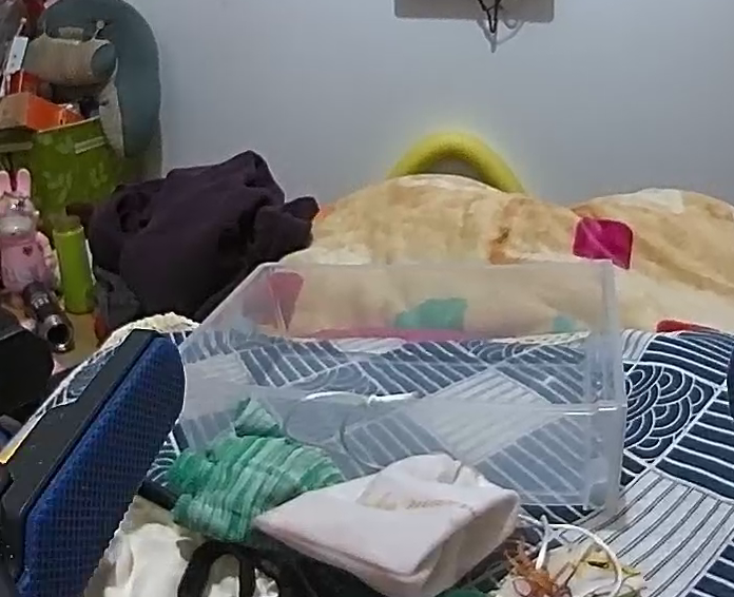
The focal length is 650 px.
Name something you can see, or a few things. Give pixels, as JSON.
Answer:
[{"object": "clear plastic box", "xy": [429, 379]}]

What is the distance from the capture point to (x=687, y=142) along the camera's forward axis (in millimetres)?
1514

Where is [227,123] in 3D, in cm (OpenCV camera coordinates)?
(-42.1, -50.1, 185.6)

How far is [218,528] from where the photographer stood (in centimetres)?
27.5

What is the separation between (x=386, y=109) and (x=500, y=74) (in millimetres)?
324

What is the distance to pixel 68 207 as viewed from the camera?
1.492 m

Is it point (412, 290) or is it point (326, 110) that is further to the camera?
point (326, 110)

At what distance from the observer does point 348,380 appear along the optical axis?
0.467 metres

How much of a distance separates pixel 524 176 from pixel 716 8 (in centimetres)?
68.1

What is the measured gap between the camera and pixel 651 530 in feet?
0.976

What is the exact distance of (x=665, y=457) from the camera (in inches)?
13.34

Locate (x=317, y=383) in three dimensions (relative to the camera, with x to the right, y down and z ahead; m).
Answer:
(-0.036, 0.061, 0.468)

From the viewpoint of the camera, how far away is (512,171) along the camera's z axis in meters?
1.681

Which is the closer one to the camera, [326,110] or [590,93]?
[590,93]

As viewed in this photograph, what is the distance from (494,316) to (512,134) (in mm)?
1293

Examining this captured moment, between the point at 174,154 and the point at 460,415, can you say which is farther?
the point at 174,154

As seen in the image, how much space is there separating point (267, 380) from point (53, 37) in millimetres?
1764

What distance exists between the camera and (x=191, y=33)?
1.771m
